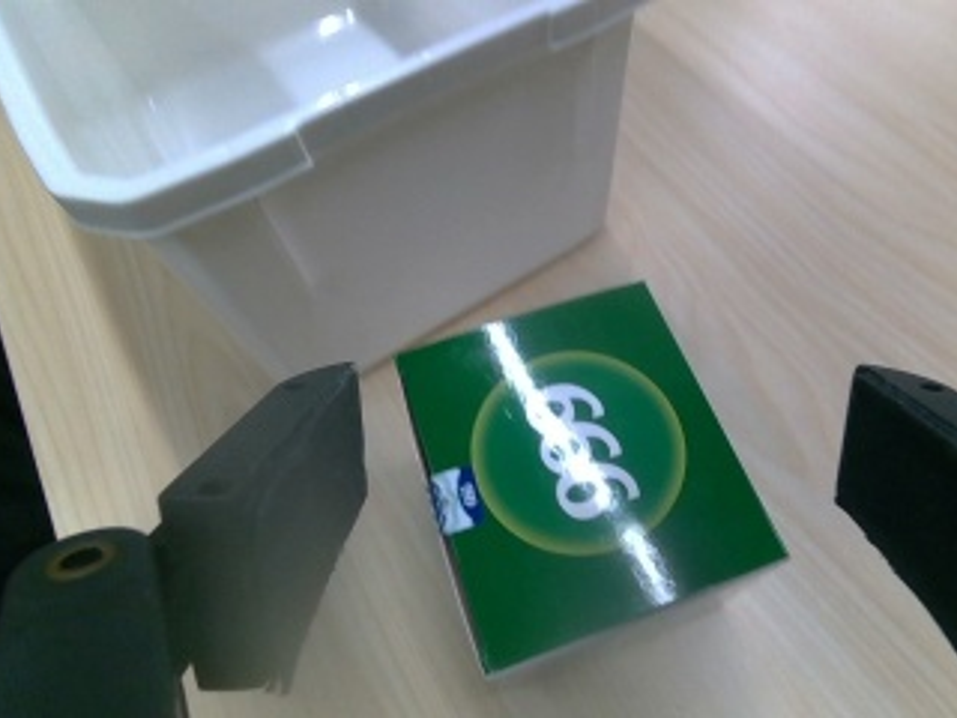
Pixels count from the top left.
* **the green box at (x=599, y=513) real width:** 2.9 inches
